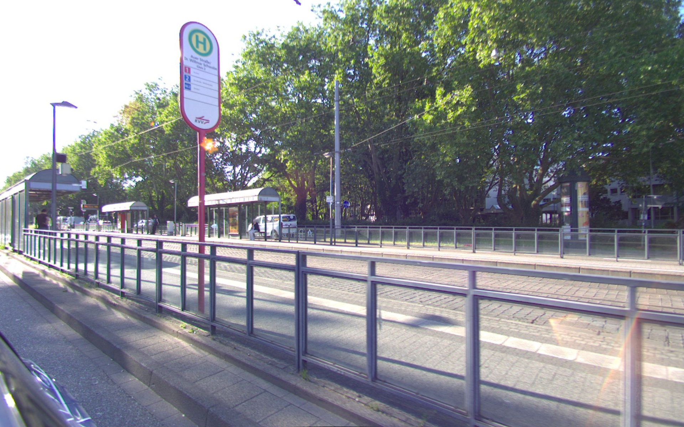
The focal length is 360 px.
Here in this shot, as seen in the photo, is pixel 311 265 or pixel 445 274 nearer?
pixel 445 274

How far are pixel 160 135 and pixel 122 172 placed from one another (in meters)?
12.1

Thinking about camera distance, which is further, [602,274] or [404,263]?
[404,263]

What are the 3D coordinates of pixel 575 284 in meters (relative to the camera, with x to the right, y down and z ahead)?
(5.68, 1.68, 8.45)

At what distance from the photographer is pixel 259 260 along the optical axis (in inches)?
552

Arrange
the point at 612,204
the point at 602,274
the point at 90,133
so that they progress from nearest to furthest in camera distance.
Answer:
the point at 602,274 → the point at 612,204 → the point at 90,133

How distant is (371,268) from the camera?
1139 cm

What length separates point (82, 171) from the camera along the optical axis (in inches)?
2873

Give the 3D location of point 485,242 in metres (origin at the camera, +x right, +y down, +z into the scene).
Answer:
(10.84, 2.12, 25.84)

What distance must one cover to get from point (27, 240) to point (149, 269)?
6502 mm

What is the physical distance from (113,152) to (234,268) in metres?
45.8

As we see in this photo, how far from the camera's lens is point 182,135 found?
1560 inches

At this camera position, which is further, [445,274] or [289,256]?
[289,256]

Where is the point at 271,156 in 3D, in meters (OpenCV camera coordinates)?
(-7.29, -6.14, 39.79)

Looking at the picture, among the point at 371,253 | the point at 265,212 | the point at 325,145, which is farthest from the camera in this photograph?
the point at 325,145

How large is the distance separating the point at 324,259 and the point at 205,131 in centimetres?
1026

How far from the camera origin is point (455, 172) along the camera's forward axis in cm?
2287

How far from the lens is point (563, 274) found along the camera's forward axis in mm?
9158

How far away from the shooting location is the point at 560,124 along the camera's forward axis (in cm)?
2173

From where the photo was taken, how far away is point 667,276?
786 cm

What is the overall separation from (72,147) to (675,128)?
93248 millimetres

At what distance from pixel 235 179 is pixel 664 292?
37.5 metres

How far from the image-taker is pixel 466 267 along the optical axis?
1082 centimetres
